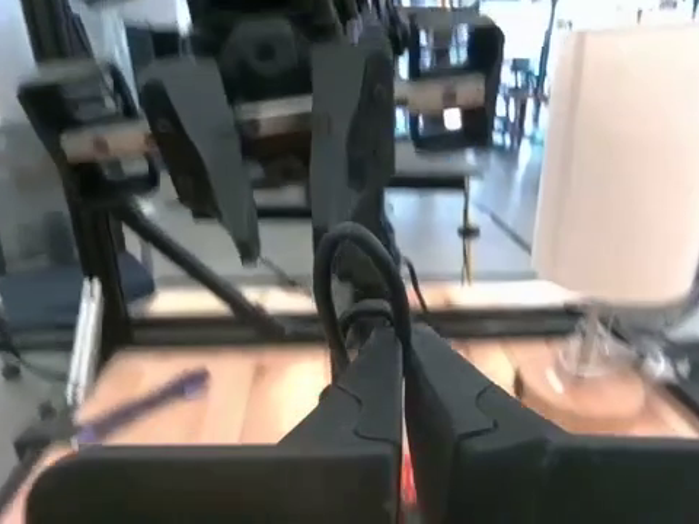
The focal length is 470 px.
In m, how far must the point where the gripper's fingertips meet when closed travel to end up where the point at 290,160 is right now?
0.127

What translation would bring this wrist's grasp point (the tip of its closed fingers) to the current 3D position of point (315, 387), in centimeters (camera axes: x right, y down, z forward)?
(-5.4, 13.9, 48.4)

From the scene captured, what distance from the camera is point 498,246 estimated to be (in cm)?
344.7

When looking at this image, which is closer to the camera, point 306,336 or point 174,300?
point 306,336

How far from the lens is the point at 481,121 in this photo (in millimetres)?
211

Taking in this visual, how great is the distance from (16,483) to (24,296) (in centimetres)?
159.9

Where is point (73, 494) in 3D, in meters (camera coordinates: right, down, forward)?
(-0.021, 0.018, 0.036)

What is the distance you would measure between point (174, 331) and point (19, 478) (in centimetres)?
26.5

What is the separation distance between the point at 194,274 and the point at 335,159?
52.3 cm

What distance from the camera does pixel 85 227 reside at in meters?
0.593

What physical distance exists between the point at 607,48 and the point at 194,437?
544 millimetres

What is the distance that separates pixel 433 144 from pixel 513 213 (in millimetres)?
4250

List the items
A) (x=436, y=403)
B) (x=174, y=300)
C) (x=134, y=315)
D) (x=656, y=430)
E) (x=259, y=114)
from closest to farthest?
1. (x=436, y=403)
2. (x=259, y=114)
3. (x=656, y=430)
4. (x=134, y=315)
5. (x=174, y=300)

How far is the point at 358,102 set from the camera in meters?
0.162

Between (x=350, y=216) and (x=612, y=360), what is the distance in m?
0.547

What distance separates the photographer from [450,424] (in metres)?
0.067

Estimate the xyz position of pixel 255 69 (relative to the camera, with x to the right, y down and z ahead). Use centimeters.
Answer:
(-3.7, -7.6, 18.6)

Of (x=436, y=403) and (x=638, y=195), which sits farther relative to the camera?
(x=638, y=195)

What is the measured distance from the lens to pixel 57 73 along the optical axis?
6.89 inches

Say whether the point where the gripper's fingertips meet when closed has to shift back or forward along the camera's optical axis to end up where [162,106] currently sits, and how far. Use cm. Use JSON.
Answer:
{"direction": "forward", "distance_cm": 5.8}

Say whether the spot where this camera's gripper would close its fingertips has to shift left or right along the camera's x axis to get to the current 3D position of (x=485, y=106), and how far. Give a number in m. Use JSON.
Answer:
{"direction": "right", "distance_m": 0.046}

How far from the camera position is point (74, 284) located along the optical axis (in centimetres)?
186.2

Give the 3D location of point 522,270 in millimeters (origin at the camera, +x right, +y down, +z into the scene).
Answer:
(1126, 52, 3055)

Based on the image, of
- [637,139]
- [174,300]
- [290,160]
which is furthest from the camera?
[174,300]

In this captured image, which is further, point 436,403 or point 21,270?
point 21,270

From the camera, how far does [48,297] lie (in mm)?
1765

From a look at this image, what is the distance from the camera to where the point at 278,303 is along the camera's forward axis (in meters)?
0.790
